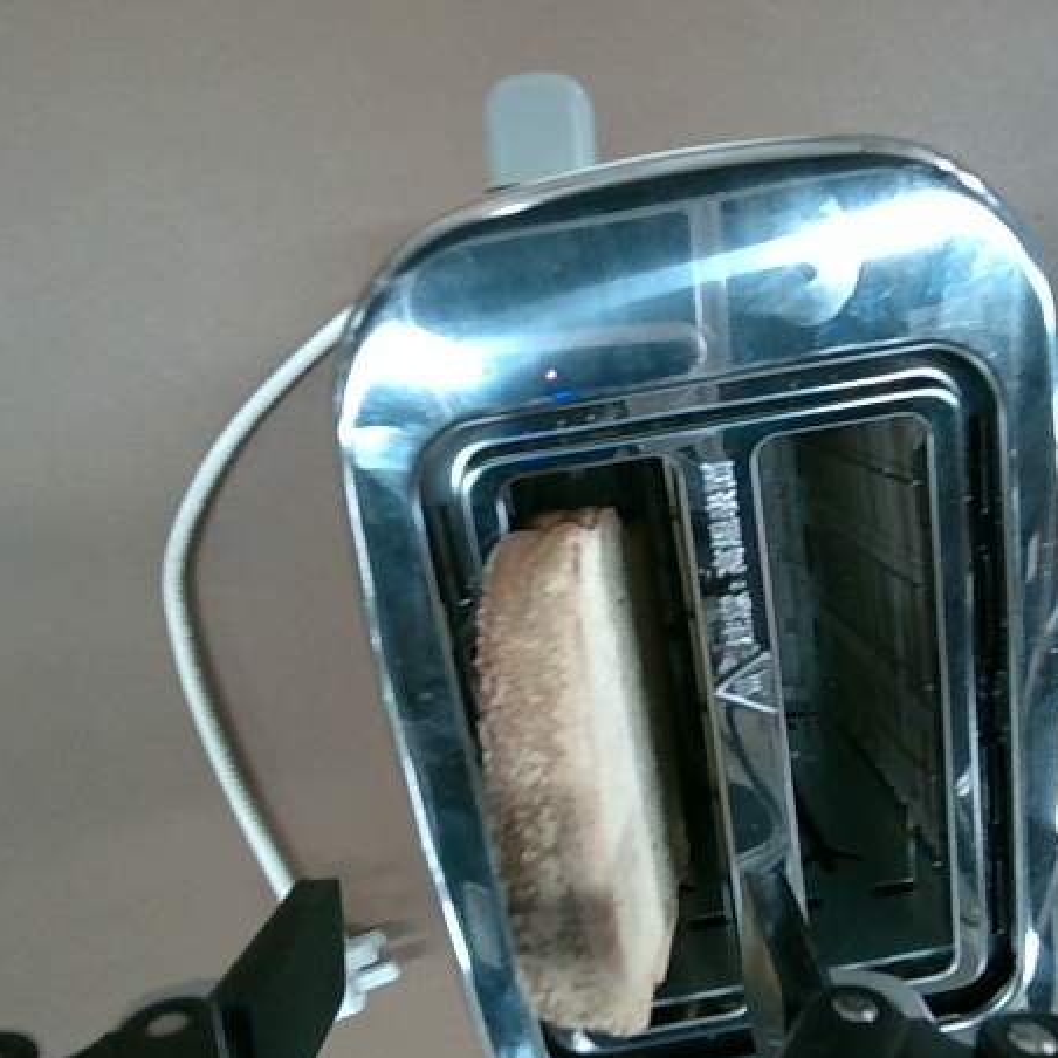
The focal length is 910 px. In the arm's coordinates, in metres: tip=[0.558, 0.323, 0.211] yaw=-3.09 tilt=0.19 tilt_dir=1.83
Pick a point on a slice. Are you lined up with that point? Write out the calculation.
Slice: at (565, 677)
Going straight down, the gripper lands at: (544, 914)
Gap right in the image ≈ 0.005 m
Gap up in the image ≈ 0.046 m
Image right, in the arm's axes = (cos(yaw), sin(yaw)) = (cos(-3.09), sin(-3.09)) = (-0.999, -0.052)
Image up, in the arm's axes = (-sin(yaw), cos(yaw)) = (0.052, -0.999)
Move = gap right × image right + gap up × image up = 0.005 × (-0.999, -0.052) + 0.046 × (0.052, -0.999) = (-0.003, -0.046) m
New position = tip + move = (0.558, 0.323) + (-0.003, -0.046) = (0.555, 0.277) m
Length of the move = √((-0.003)² + (-0.046)²) = 0.046 m
Lined up (within 0.02 m)? 0.046 ≥ 0.02, so no
